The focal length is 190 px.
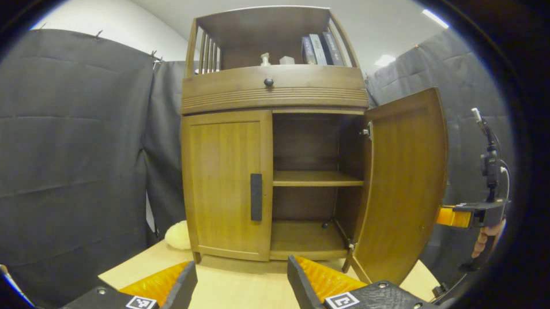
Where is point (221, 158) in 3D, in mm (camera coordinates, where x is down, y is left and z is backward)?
(13, 151, -508)

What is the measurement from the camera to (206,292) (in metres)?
0.386

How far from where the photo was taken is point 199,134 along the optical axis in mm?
507

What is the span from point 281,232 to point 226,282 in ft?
1.105

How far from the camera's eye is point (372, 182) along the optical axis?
17.98 inches

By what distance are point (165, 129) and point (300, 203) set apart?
3.166ft

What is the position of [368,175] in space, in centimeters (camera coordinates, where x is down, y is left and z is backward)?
(6.1, -27.0, -47.6)

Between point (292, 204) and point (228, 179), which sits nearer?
point (228, 179)

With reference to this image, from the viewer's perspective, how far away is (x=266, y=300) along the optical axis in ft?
1.248

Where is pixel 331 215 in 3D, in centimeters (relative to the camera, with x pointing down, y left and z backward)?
(34.1, -29.7, -86.0)

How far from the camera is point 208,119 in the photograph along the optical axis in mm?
504

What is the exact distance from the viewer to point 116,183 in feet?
2.370

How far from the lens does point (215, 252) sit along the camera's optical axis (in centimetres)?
52.7

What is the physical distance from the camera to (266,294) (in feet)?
1.341

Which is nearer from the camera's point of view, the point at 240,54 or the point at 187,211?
the point at 187,211

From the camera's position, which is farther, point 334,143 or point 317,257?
point 334,143

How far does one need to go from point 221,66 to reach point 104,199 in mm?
1021

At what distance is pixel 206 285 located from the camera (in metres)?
0.424

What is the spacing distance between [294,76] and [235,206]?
467 mm

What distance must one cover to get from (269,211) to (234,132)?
276 mm

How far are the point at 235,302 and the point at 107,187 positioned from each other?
0.893 m
